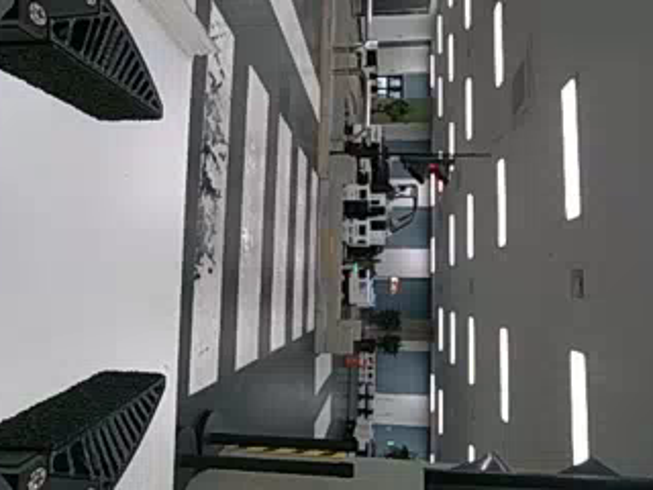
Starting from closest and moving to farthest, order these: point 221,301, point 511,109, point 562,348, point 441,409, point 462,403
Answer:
point 221,301 < point 562,348 < point 511,109 < point 462,403 < point 441,409

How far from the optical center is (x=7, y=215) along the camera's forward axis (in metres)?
0.337

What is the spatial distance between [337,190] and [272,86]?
3800 millimetres

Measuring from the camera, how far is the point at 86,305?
0.426m

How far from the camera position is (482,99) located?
7.598 m

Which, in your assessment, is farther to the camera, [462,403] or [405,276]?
[405,276]

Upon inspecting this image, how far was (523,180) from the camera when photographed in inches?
213.19

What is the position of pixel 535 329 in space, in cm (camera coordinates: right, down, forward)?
(230.9, 93.8, 487.8)

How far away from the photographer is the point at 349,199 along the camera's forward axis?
923.0 centimetres

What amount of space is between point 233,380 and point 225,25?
92.76 inches

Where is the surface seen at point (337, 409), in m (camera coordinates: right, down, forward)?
(0.237, 3.518, 9.478)

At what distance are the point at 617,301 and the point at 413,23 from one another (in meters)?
10.330

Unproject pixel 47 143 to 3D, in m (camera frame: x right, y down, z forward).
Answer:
(-0.238, -0.086, 0.376)

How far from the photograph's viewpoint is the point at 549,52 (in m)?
4.572

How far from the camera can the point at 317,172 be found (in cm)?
648.1

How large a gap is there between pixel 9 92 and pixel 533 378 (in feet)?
17.926

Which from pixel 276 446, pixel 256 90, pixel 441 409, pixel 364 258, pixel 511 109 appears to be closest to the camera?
pixel 276 446

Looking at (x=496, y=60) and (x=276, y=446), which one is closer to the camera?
(x=276, y=446)

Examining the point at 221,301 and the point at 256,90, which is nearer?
the point at 221,301

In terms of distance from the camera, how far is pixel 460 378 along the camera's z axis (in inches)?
363.01

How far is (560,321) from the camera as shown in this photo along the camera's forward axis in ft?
13.757

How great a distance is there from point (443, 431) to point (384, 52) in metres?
9.927

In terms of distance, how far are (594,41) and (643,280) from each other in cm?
203.7
